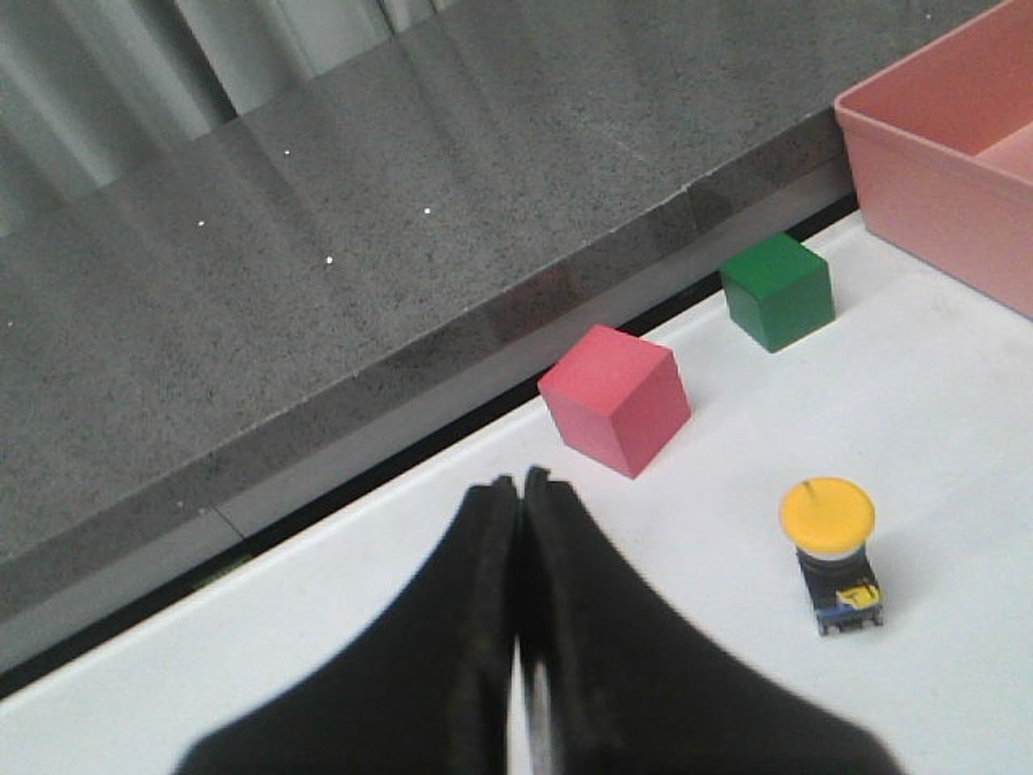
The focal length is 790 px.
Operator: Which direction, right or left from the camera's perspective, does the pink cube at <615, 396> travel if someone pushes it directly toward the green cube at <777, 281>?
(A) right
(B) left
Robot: A
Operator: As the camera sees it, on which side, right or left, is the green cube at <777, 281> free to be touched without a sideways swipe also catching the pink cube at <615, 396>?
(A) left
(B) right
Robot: B
